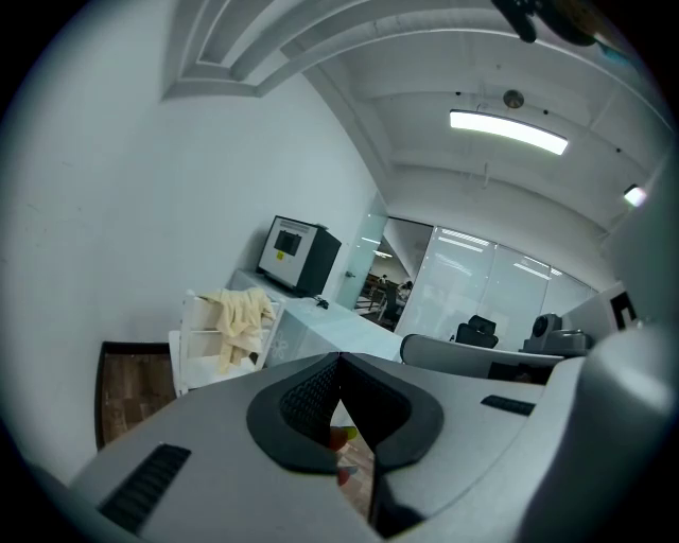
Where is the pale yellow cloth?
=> It is draped over the white rack, next to the white cabinet.
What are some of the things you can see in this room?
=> I can see a pale yellow cloth, a white rack, a boxy black-and-white machine, a black chair, glass partitions and ceiling lights.
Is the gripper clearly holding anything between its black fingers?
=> No, it doesn't appear to be gripping anything, though some colorful items are visible through the gap between its fingers.
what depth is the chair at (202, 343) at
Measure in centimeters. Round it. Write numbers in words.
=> Forty centimetres.
